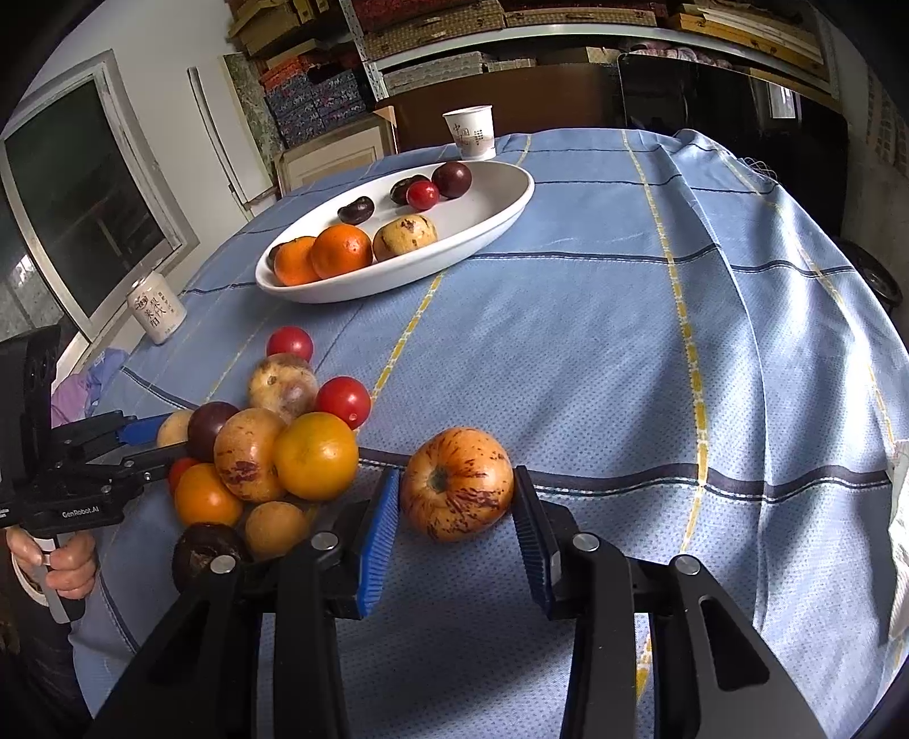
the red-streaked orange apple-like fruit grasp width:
3.8 cm
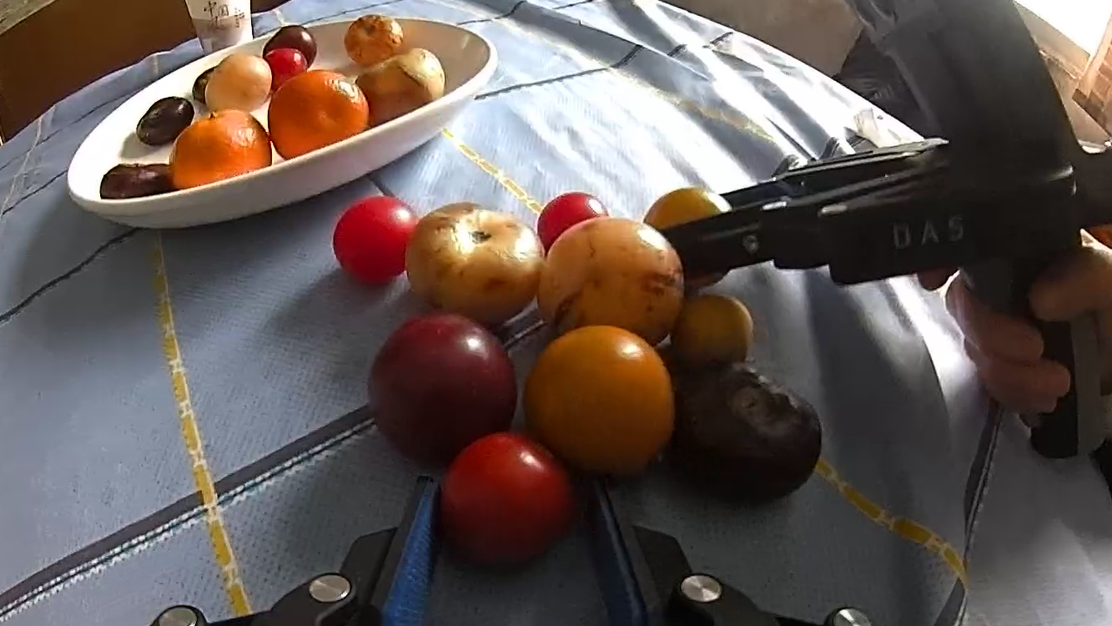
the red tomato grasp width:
3.0 cm
